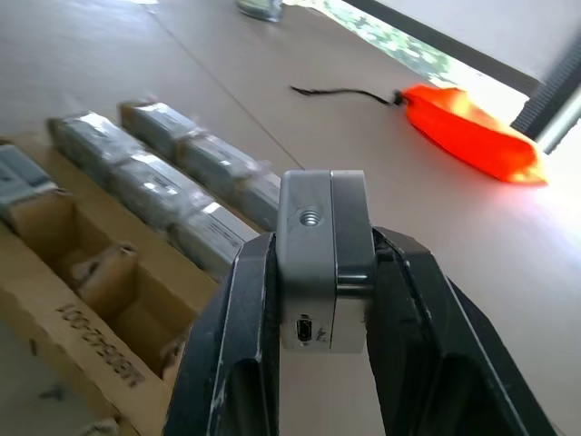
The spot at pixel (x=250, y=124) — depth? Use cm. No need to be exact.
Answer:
34 centimetres
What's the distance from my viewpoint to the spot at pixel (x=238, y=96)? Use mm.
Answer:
378 millimetres
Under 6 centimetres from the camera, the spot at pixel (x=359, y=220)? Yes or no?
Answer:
No
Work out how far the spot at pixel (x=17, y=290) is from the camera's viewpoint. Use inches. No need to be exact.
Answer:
5 inches
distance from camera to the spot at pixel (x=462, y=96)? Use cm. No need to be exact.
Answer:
42 centimetres
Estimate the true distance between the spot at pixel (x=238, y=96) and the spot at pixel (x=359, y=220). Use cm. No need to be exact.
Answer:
33 centimetres
